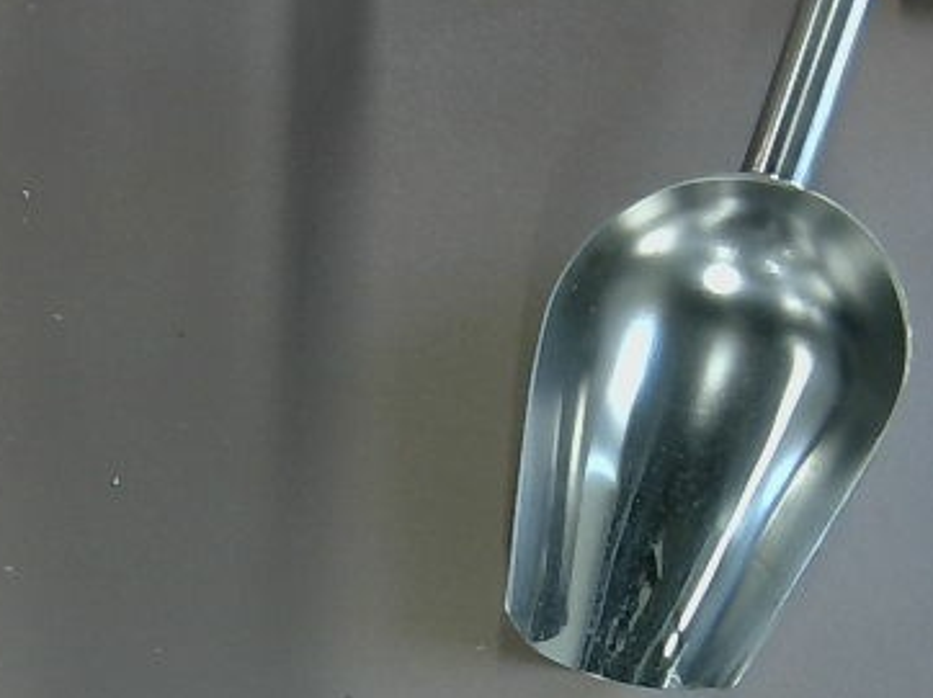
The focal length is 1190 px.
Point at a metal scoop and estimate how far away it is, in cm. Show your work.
Location: (710, 464)
Opposite edges: (610, 216), (907, 354)
Apparent span = √((907 − 610)² + (354 − 216)²) = 327 px
Actual span ≈ 8.6 cm
Depth = focal length × actual span / apparent span = 1190 × 8.6 / 327 = 31.3 cm
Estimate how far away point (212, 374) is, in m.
0.364
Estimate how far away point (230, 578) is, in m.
0.363
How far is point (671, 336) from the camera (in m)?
0.332
